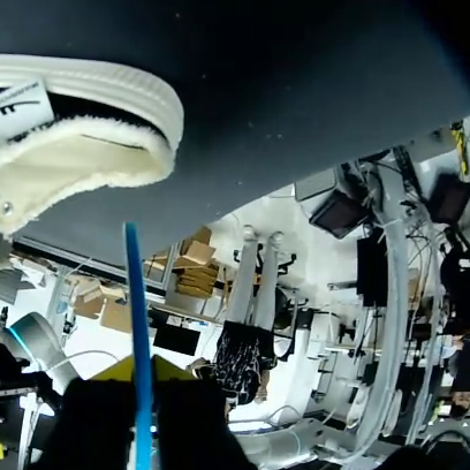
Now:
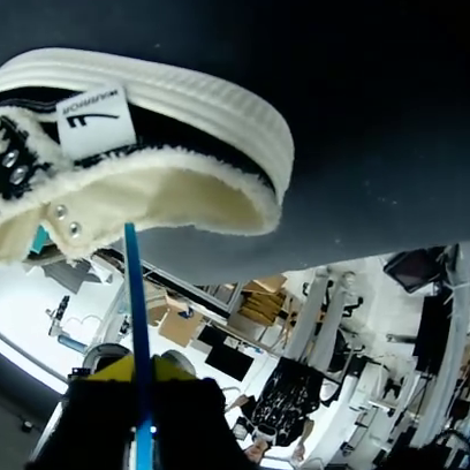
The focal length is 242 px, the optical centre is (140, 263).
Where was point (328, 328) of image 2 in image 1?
[267, 288]
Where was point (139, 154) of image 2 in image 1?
[57, 126]
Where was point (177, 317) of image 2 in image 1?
[116, 305]
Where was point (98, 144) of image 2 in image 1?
[25, 124]
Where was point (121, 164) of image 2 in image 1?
[44, 135]
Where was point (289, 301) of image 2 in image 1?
[223, 270]
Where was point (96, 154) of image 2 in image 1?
[24, 131]
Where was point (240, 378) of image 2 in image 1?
[191, 353]
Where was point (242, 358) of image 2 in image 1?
[189, 334]
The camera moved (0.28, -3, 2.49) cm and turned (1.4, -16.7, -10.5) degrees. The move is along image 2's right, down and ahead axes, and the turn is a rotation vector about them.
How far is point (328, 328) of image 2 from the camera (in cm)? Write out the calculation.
Match in image 1: (267, 288)
Lens distortion: too large to triangulate
Depth ≈ 130.4 cm
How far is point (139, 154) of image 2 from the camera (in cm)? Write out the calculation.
Match in image 1: (57, 126)
Lens distortion: too large to triangulate
Depth ≈ 9.3 cm
